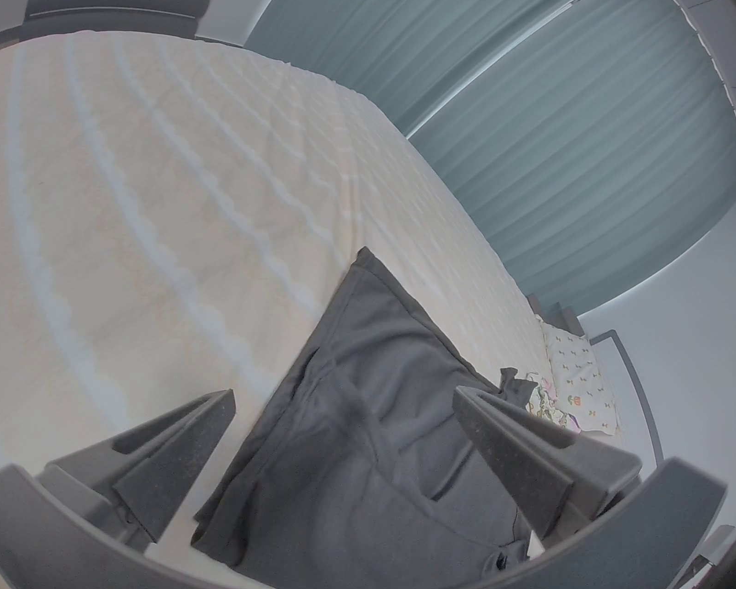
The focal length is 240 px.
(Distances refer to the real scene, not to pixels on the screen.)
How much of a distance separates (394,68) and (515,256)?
1445mm

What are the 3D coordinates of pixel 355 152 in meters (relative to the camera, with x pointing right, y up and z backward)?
(-0.022, 0.300, -0.452)

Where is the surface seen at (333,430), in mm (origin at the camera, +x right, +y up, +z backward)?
(-22, -95, -154)

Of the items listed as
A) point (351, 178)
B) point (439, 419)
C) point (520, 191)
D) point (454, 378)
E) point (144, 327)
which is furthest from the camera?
point (520, 191)

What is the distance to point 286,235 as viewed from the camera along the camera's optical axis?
8.55 inches

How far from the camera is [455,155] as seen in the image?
1.287 m

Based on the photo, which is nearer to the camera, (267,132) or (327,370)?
(327,370)

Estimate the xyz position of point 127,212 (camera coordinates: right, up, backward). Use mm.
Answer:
(-170, 56, -113)

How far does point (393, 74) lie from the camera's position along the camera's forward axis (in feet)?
3.630

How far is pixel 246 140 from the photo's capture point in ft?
0.767

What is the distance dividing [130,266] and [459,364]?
0.379m

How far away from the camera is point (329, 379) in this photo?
0.563 ft

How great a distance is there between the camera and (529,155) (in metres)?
1.128

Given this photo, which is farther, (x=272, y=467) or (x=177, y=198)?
(x=177, y=198)

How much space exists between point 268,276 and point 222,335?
0.063m

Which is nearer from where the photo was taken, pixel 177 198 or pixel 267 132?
pixel 177 198

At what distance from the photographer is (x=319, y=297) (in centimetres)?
21.3

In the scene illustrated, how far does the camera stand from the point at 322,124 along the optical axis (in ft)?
1.332

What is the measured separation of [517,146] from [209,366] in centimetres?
166.8

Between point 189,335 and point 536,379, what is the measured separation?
80.5cm

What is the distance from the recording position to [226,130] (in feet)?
0.712

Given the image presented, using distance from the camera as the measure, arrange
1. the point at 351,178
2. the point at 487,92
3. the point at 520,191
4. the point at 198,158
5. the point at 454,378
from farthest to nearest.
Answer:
the point at 520,191 > the point at 487,92 > the point at 351,178 > the point at 454,378 > the point at 198,158

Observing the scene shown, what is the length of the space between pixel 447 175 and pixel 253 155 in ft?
4.703
